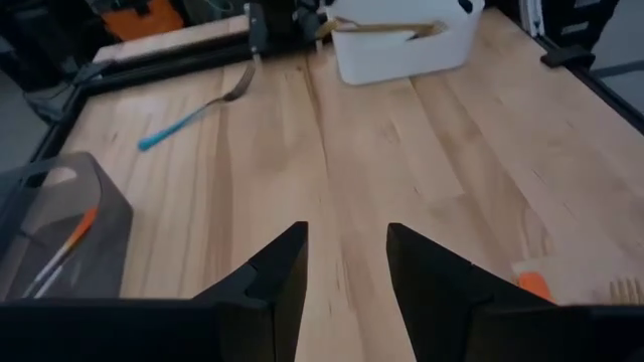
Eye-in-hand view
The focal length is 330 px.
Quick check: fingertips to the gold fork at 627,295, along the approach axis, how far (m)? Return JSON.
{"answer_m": 0.102}
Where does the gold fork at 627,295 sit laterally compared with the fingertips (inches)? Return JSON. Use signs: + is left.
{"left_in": -8.5}
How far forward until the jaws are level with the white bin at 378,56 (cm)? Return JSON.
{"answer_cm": 36.7}
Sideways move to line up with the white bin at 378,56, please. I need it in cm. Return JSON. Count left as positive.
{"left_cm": -6.1}
